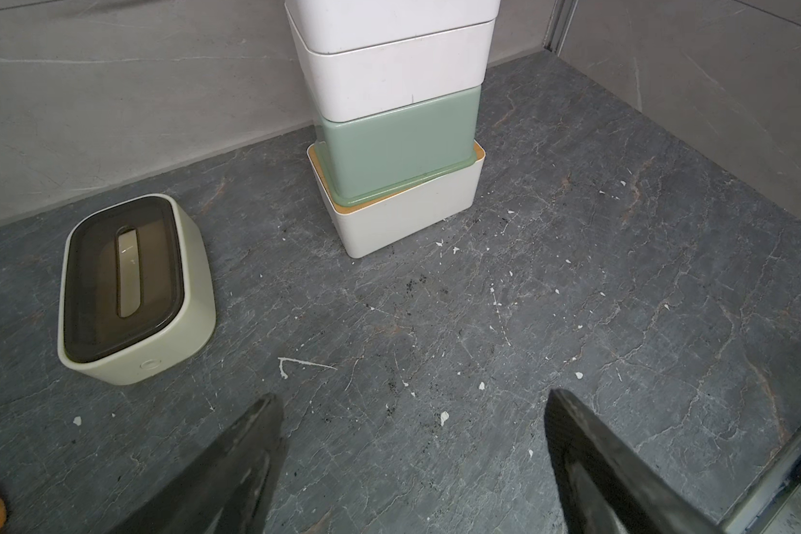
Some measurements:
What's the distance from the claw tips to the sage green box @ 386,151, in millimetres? The sage green box @ 386,151 is 287mm away.
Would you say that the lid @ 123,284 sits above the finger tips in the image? Yes.
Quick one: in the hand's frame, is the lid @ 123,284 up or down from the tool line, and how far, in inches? You'd move 4.6in down.
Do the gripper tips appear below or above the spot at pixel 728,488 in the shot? In the shot, the gripper tips are above the spot at pixel 728,488.
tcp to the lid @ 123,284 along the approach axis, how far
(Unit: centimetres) Approx. 22.8cm.
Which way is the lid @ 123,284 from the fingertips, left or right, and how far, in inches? I'd say 12.5in to the left.
